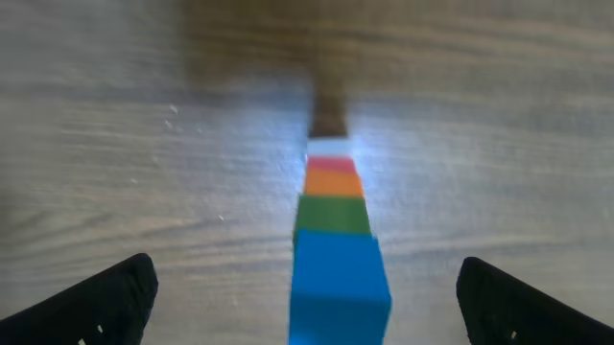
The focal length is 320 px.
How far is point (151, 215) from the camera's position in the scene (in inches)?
8.85

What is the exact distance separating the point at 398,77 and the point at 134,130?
165 mm

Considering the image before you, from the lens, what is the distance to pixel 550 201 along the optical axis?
0.675 feet

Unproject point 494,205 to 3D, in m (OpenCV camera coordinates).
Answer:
(0.126, 0.020, 0.209)

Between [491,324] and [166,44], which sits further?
[166,44]

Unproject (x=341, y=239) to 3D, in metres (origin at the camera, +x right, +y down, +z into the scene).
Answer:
(0.012, 0.022, 0.108)

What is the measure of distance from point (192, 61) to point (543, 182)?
230 mm

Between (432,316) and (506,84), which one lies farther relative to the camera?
(432,316)

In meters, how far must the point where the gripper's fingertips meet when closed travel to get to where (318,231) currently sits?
0.017

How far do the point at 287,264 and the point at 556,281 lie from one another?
0.662 ft

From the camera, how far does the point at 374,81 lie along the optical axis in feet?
0.589

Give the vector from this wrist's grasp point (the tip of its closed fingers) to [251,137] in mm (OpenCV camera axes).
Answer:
(-34, -55, 98)

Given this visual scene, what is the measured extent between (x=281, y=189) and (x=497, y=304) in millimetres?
150

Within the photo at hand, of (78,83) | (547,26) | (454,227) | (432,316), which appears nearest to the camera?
(547,26)

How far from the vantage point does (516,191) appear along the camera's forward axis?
204mm

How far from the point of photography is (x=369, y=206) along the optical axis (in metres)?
0.213

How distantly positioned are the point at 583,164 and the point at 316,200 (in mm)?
181

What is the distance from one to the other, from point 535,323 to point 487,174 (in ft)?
0.506

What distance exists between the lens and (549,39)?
0.167 m

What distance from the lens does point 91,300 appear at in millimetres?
74

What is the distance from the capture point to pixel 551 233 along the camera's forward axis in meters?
0.216

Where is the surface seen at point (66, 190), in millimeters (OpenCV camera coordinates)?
(-168, 10, 220)

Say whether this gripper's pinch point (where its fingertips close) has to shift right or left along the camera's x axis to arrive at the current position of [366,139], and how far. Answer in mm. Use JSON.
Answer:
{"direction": "right", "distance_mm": 37}

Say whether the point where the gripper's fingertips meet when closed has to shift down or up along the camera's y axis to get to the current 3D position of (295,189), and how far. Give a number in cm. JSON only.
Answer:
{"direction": "up", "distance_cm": 2.1}

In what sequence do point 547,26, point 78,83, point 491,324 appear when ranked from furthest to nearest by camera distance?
point 78,83 → point 547,26 → point 491,324

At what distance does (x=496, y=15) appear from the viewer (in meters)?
0.163
